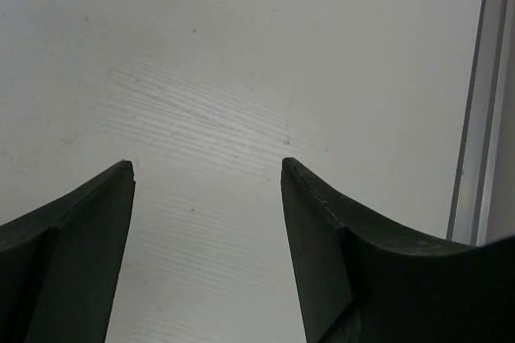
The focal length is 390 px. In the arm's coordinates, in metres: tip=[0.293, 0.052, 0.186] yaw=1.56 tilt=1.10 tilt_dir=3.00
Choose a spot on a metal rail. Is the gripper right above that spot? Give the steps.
Metal rail: at (485, 76)
Spot straight below the gripper: (162, 186)
Gap right in the picture ≈ 0.341 m
Gap up in the picture ≈ 0.116 m
Picture right, in the arm's axes = (cos(yaw), sin(yaw)) = (cos(1.56), sin(1.56)) = (0.011, 1.000)
Picture up, in the arm's axes = (-sin(yaw), cos(yaw)) = (-1.000, 0.011)
Move = gap right × picture right + gap up × picture up = 0.341 × (0.011, 1.000) + 0.116 × (-1.000, 0.011) = (-0.112, 0.342) m
New position = tip + move = (0.293, 0.052) + (-0.112, 0.342) = (0.181, 0.394) m
Distance to move = √((-0.112)² + 0.342²) = 0.360 m
Lined up (within 0.02 m)? 0.360 ≥ 0.02, so no
